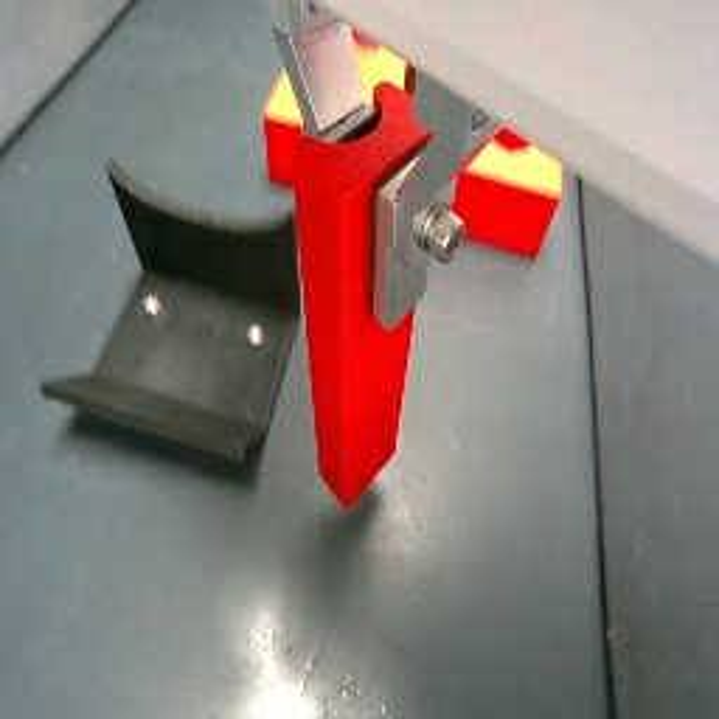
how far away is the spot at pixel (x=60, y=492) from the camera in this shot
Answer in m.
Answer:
0.254 m
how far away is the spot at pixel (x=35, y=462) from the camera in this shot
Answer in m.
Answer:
0.261 m
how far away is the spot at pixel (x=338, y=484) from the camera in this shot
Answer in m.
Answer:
0.239 m
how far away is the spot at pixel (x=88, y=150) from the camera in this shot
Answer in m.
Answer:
0.386 m
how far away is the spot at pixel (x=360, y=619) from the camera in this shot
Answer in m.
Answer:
0.233 m
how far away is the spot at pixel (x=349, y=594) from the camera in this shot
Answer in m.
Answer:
0.239 m
